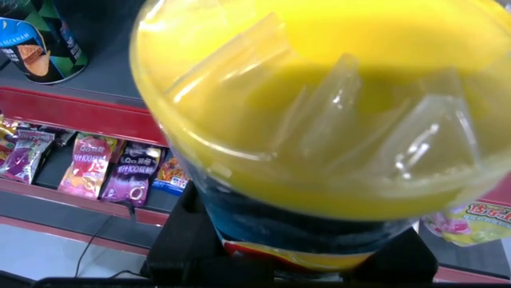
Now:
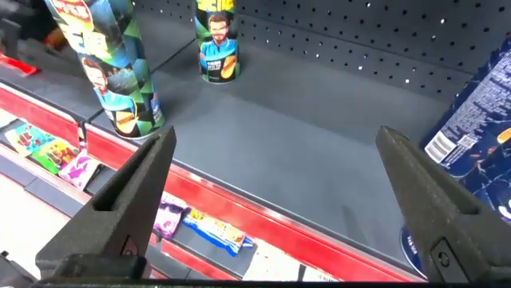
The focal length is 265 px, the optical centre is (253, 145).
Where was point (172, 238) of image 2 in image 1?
[144, 206]
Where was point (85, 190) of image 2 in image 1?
[34, 183]
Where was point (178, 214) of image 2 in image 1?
[145, 181]
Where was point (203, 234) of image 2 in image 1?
[175, 192]
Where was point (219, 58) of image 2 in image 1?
out of view
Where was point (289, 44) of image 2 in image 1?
out of view
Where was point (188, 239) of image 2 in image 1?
[162, 202]
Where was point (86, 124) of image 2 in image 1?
out of view
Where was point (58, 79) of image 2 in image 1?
out of view
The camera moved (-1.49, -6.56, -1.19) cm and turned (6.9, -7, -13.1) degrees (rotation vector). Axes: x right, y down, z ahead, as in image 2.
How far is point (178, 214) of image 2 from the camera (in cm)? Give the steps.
Match in image 1: (145, 181)
Lens distortion: small
With the camera's turn undone = (145, 181) rotated by (-6.9, 7, 13.1) degrees = (171, 190)
Parallax in y = 190 - 214 = -24 px
Pixels from centre = 190 - 145 = 45 px
Depth = (focal length * move down - pixels from centre * move ahead) / parallax = (265 * (-6.56) - 45 * (-1.19)) / (-24) = (-1738.4 - (-53.55)) / (-24) = -1684.85 / (-24) = 70.2 cm
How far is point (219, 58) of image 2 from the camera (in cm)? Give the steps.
Match in image 1: out of view, so can't triangulate
Estimated depth ≈ 37.7 cm
